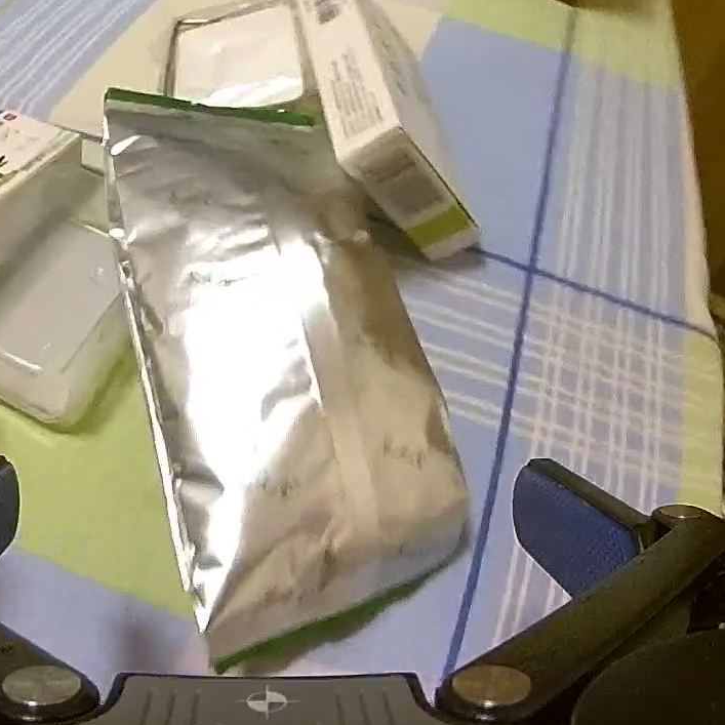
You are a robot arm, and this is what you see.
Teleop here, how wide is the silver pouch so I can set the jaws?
~3.1 inches
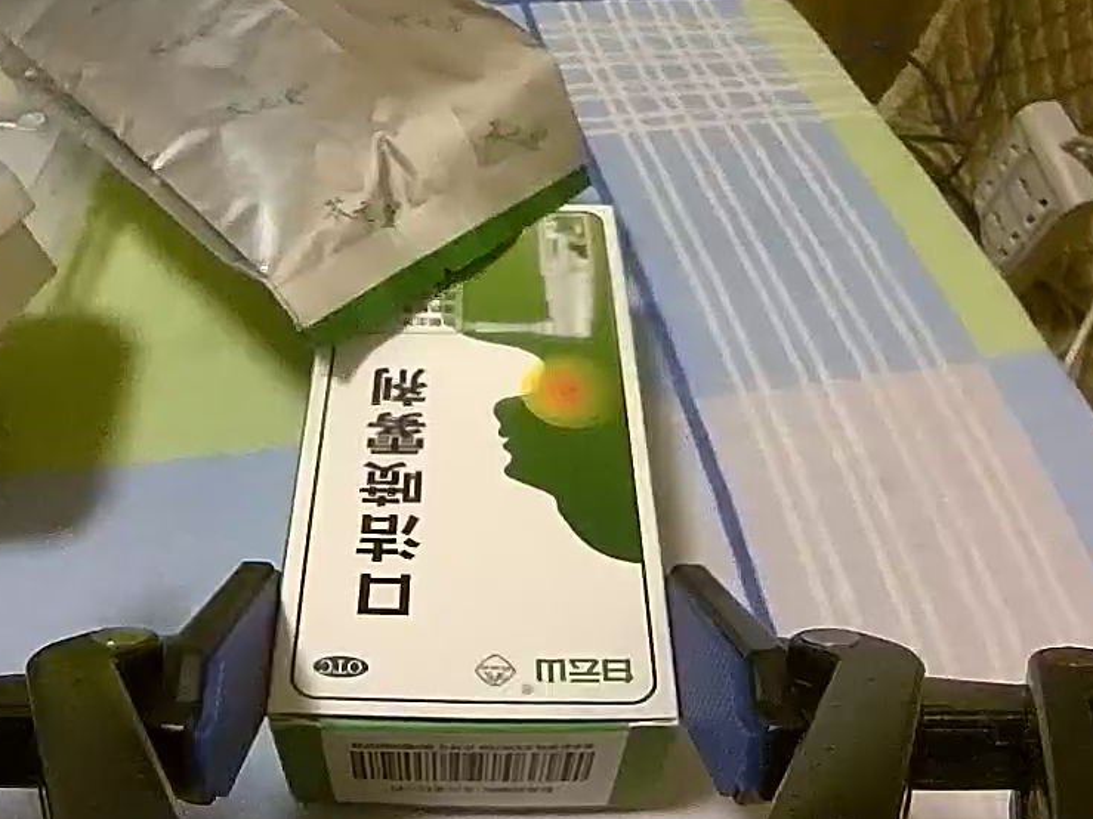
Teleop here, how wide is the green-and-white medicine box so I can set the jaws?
~1.9 inches
